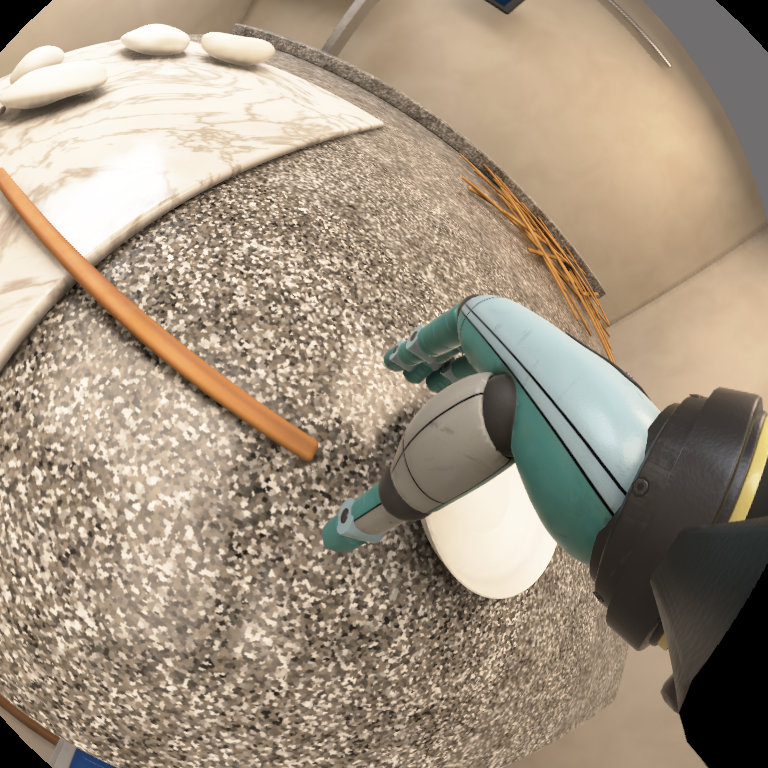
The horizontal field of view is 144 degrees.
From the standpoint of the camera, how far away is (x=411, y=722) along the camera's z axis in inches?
6.77

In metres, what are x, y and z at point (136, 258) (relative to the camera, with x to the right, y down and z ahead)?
(-0.246, -0.125, 0.215)

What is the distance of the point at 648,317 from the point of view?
5.913ft

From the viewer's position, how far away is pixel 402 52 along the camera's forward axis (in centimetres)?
111.1

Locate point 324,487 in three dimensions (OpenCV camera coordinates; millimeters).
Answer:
(-50, 88, 246)

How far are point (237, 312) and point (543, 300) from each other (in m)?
0.782

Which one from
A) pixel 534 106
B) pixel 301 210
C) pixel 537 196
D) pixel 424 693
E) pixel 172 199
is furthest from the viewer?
pixel 537 196

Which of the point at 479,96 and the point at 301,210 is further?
the point at 479,96

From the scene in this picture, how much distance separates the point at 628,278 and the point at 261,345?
269.9cm

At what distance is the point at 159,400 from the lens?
0.195 meters

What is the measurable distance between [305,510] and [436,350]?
0.537ft

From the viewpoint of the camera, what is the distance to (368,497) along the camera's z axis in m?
0.129

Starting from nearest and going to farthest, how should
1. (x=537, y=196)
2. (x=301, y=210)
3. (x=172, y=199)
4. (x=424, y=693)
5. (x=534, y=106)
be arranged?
(x=424, y=693) → (x=172, y=199) → (x=301, y=210) → (x=534, y=106) → (x=537, y=196)

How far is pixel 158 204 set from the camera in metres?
0.228

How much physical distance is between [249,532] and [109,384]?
0.533ft

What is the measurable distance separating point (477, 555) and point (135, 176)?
593 millimetres

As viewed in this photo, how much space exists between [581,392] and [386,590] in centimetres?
25.6

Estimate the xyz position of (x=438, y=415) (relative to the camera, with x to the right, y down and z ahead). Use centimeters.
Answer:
(1.7, 1.0, 9.4)

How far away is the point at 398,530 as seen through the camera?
0.266 m

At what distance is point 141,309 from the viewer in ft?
0.679

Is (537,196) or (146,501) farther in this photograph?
(537,196)

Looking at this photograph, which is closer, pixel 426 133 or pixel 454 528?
pixel 454 528

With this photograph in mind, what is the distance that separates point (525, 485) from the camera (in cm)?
7.1
